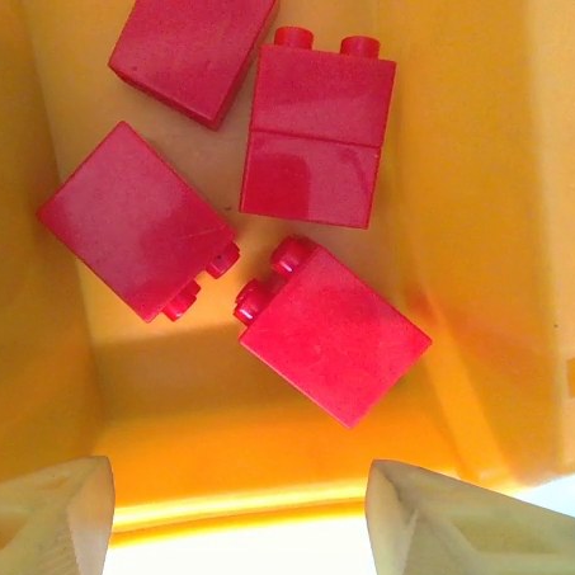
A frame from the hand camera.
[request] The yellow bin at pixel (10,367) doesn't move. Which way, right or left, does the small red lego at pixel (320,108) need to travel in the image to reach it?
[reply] left
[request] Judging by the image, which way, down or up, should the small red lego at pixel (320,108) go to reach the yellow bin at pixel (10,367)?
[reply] down
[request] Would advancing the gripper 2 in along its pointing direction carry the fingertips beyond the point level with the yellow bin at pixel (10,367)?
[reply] yes
